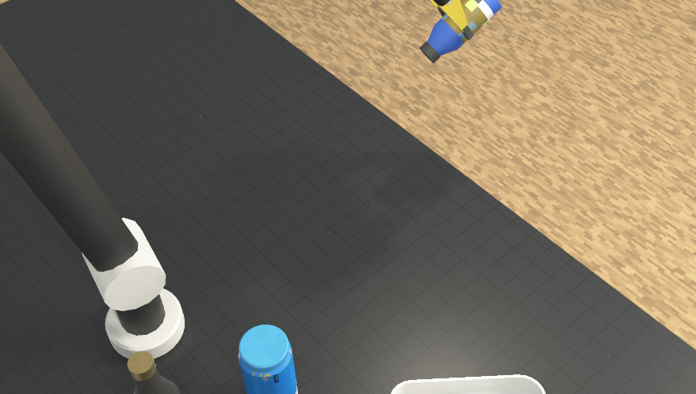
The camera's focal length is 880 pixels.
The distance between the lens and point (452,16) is 1.1 m.
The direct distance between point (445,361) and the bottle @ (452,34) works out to 0.5 m.
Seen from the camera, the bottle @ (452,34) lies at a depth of 1.2 m.
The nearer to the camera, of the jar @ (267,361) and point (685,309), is the jar @ (267,361).
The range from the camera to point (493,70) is 2.9 m.
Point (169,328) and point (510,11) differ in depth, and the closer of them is point (169,328).
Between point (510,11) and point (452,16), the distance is 2.1 m.
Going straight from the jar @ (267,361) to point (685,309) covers 1.6 m.
